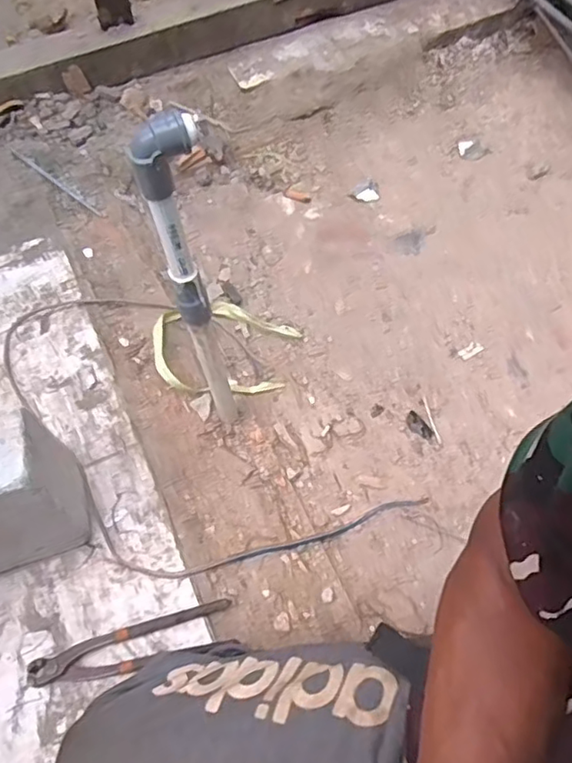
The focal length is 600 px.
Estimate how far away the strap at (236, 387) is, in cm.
91.0
